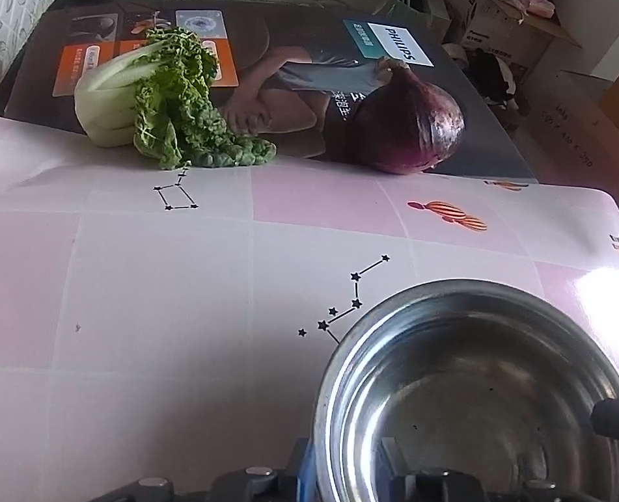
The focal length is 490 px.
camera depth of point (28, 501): 172 mm
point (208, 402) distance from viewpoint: 223 mm
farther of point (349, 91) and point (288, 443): Point (349, 91)
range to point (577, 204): 437 mm
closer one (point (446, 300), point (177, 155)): Point (446, 300)
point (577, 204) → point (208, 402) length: 402 mm
